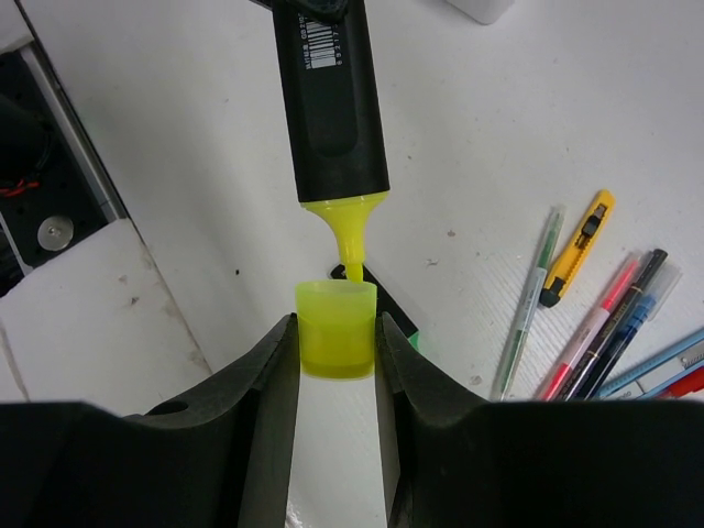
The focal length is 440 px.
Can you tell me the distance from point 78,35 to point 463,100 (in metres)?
0.353

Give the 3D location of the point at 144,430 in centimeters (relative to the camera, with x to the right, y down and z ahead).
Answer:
(-2.0, 1.6, 4.2)

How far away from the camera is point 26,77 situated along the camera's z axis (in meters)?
0.382

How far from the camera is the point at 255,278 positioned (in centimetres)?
33.3

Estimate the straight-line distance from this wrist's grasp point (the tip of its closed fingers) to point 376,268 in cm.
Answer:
18.1

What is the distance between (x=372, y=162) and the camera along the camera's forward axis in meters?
0.120

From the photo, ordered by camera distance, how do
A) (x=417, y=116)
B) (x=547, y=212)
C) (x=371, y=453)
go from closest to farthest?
(x=371, y=453), (x=547, y=212), (x=417, y=116)

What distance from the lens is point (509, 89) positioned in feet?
1.156

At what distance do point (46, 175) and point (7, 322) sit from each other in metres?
0.123

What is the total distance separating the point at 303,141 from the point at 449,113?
0.872 ft

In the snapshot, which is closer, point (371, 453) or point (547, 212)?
point (371, 453)

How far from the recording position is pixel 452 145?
345 mm

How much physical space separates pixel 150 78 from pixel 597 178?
0.383m

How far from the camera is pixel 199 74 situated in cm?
37.6

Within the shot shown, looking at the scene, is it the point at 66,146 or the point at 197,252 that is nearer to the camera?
the point at 197,252

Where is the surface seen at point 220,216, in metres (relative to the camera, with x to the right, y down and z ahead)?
(-0.106, -0.041, 0.346)

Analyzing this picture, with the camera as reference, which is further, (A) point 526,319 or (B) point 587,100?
(B) point 587,100

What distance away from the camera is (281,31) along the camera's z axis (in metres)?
0.116

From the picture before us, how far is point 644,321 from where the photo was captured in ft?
1.005

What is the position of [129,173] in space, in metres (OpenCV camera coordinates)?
(-0.188, -0.078, 0.361)

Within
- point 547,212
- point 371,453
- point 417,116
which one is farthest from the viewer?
point 417,116

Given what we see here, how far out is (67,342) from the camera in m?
0.332

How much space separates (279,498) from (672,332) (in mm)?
319

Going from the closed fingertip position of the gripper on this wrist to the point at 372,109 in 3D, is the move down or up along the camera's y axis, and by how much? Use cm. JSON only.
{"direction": "up", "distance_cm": 6.3}

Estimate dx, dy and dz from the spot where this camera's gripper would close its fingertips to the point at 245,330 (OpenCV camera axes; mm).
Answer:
(-76, 28, 176)

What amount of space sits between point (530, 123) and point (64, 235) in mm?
384

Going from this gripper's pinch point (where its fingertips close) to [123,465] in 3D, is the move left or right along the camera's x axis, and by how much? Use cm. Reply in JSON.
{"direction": "left", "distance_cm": 1.6}
